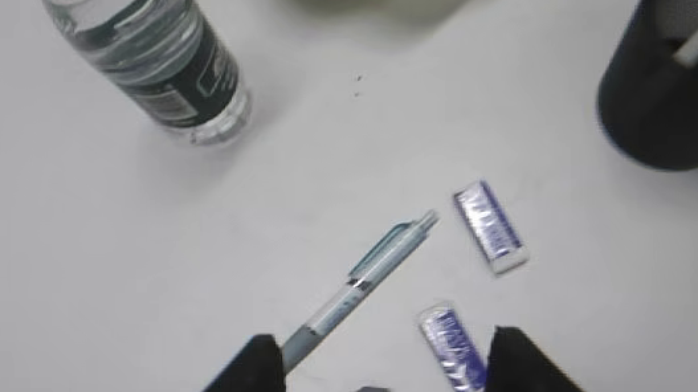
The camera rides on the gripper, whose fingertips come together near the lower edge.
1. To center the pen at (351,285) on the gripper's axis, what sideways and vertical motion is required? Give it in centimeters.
left by 1.7 centimetres; down by 9.6 centimetres
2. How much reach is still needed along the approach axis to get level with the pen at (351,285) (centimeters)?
about 22.2 centimetres
